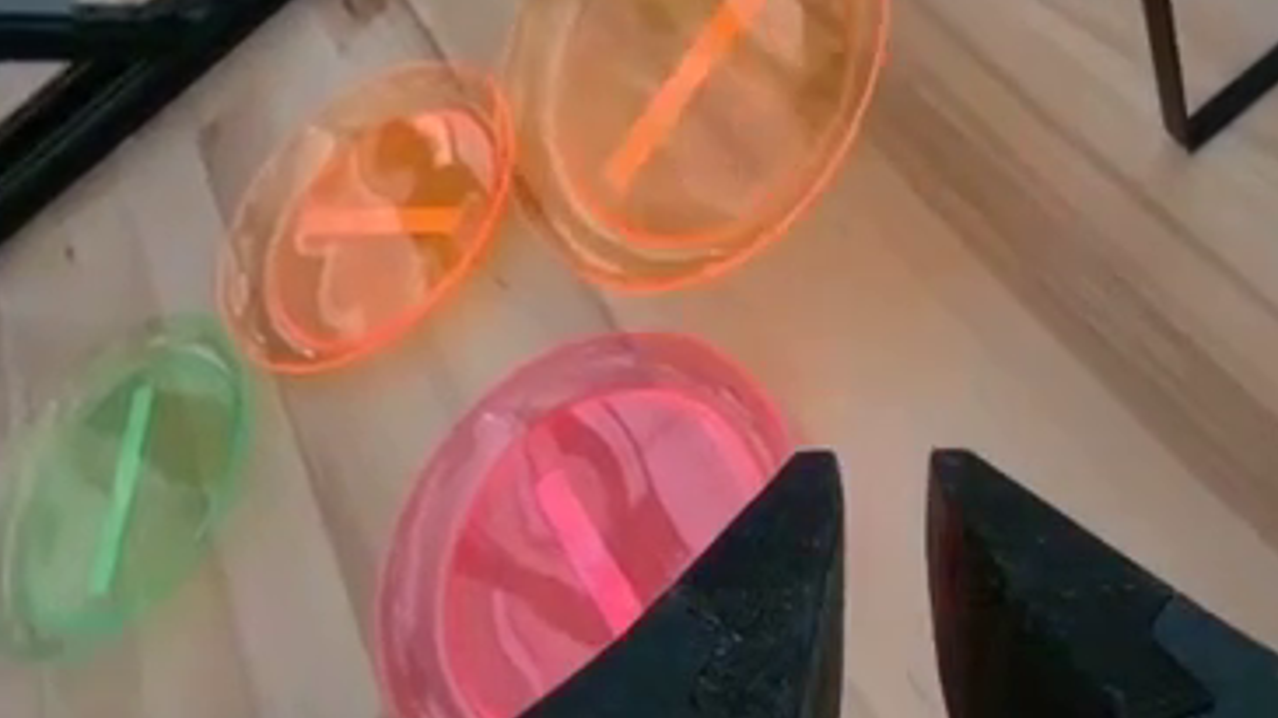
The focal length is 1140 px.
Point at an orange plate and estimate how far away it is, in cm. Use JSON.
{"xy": [369, 208], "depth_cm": 51.3}
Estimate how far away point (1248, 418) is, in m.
0.315
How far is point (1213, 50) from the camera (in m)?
0.377
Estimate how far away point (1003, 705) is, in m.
0.082
